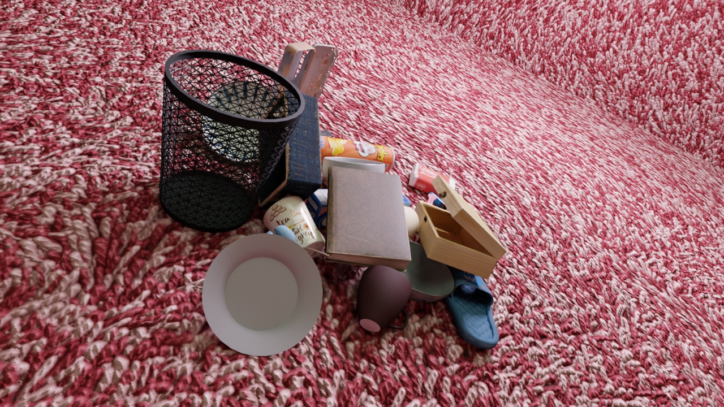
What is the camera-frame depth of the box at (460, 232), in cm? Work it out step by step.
Edges: (418, 202), (492, 273)
True size across the line of sight ≈ 20.3 cm
Apparent size = √((492 − 418)² + (273 − 202)²) = 103 px
Focal length ≈ 520 px
Depth = focal length × true size ÷ apparent size = 520 × 20.3 ÷ 103 = 102.5 cm
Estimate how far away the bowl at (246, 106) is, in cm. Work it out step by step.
Edges: (203, 117), (280, 117)
True size across the line of sight ≈ 16.4 cm
Apparent size = 280 − 203 = 77 px
Depth = focal length × true size ÷ apparent size = 520 × 16.4 ÷ 77 = 110.8 cm
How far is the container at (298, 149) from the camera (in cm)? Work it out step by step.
Edges: (316, 97), (265, 208)
True size across the line of sight ≈ 22.9 cm
Apparent size = √((316 − 265)² + (208 − 97)²) = 122 px
Depth = focal length × true size ÷ apparent size = 520 × 22.9 ÷ 122 = 97.6 cm
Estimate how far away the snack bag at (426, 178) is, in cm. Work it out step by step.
Edges: (412, 169), (454, 188)
True size across the line of sight ≈ 11.6 cm
Apparent size = √((454 − 412)² + (188 − 169)²) = 46 px
Depth = focal length × true size ÷ apparent size = 520 × 11.6 ÷ 46 = 131.1 cm
